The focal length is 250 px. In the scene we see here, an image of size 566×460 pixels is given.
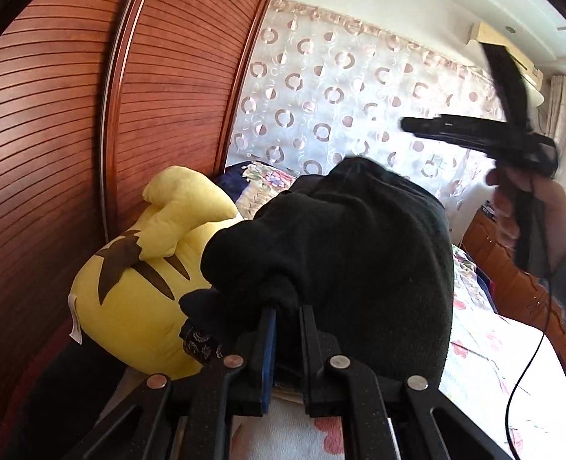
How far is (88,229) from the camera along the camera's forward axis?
473 mm

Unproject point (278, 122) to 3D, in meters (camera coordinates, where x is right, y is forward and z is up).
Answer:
(-0.040, 1.932, 0.885)

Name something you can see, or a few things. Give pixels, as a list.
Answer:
- floral bedsheet [494,369]
- black garment [348,264]

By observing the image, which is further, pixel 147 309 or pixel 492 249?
pixel 492 249

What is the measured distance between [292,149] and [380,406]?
2083 mm

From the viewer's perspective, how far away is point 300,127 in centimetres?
191.6

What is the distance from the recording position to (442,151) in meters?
1.711

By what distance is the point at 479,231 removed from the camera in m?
1.763

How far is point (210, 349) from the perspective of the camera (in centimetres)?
15.5

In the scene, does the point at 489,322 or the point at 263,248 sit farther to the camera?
the point at 489,322

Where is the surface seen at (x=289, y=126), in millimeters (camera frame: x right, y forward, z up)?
(46, 1930, 846)

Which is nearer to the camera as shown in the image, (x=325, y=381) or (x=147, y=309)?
(x=325, y=381)

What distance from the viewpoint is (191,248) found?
0.389 metres

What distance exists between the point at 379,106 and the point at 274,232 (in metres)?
1.985

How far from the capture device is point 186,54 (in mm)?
567

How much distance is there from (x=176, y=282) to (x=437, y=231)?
1.092 ft

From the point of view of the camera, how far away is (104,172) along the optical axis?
18.17 inches

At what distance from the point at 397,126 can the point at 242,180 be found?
4.588 ft
